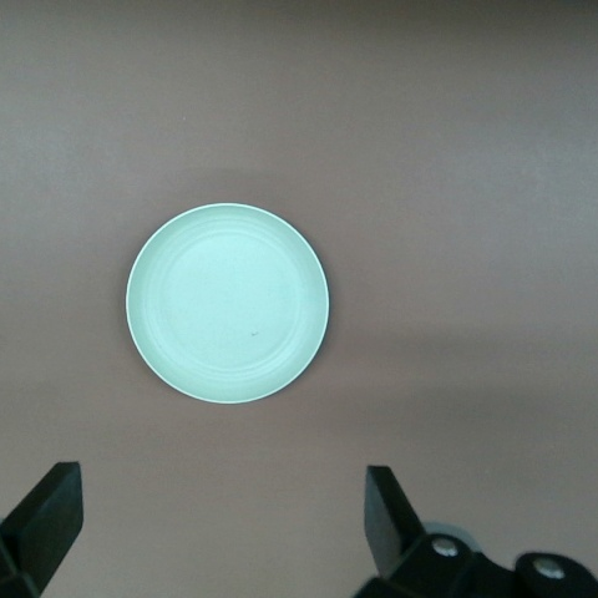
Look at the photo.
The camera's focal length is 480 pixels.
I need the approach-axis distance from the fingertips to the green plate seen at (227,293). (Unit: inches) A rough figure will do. 16
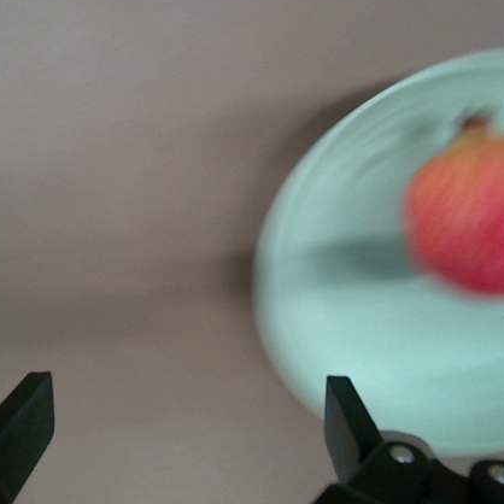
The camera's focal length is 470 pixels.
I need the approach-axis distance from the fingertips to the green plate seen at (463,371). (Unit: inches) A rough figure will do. 5
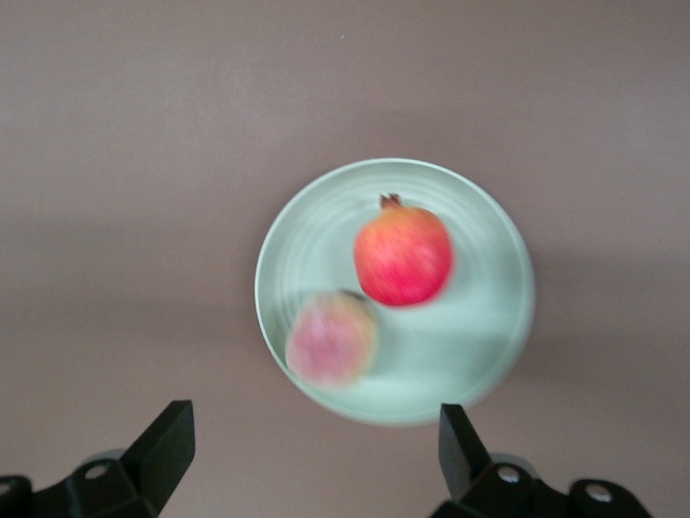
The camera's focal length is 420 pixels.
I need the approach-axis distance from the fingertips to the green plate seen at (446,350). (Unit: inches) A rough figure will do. 8
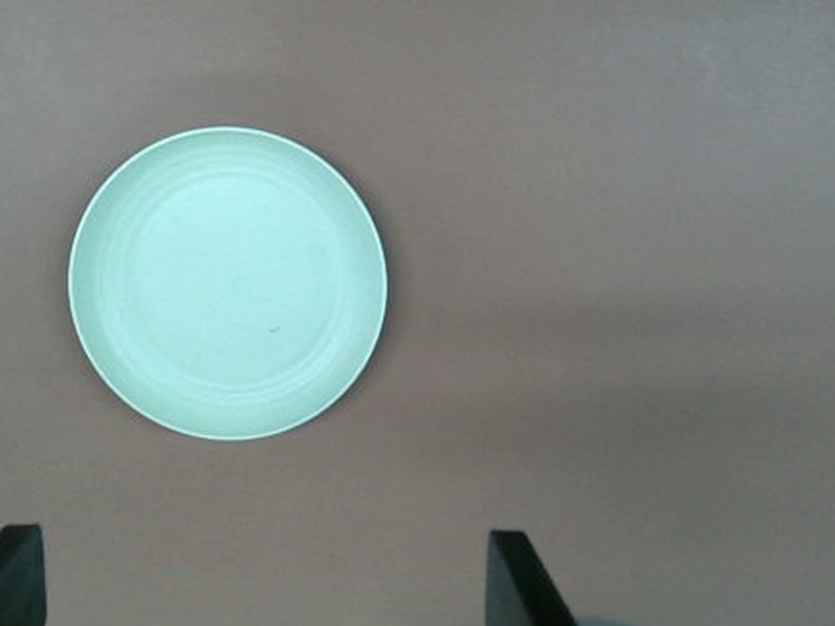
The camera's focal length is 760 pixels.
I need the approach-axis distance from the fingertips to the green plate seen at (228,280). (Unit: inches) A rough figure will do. 16
